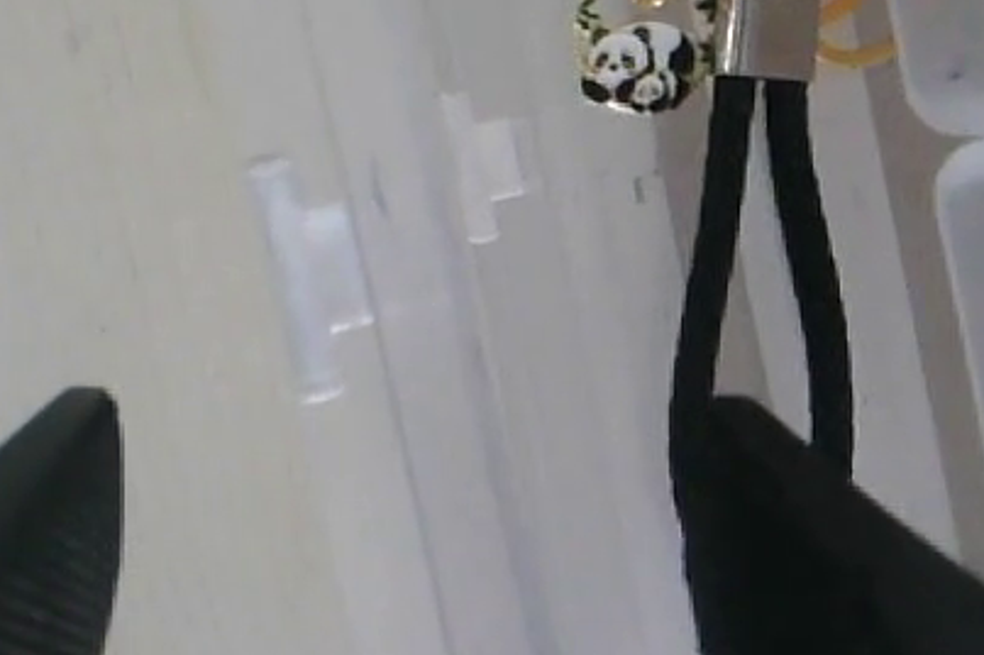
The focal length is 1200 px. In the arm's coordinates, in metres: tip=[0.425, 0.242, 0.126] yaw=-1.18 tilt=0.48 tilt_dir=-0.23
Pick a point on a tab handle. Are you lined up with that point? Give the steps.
Tab handle: pixel (301, 279)
Going straight down, the gripper lands at: (233, 325)
Error right in the image ~ 0.014 m
Error up in the image ~ 0.008 m
Image right, in the arm's axes = (cos(yaw), sin(yaw)) = (cos(-1.18), sin(-1.18)) = (0.381, -0.925)
Image up, in the arm's axes = (-sin(yaw), cos(yaw)) = (0.925, 0.381)
Move = error right * image right + error up * image up = 0.014 * (0.381, -0.925) + 0.008 * (0.925, 0.381) = (0.013, -0.010) m
New position = tip + move = (0.425, 0.242) + (0.013, -0.010) = (0.438, 0.232) m
Length of the move = sqrt(0.013**2 + (-0.010)**2) = 0.016 m
Lined up (within 0.02 m)? 0.016 < 0.02, so yes
